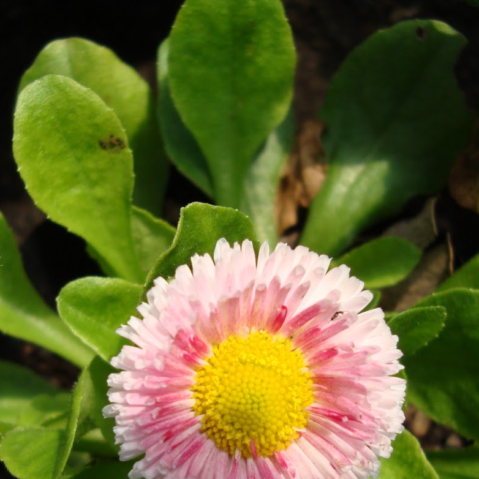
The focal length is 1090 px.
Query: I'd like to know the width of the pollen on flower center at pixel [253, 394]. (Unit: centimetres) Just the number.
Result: 1.5
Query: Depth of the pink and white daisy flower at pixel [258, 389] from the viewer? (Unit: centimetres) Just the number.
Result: 13.6
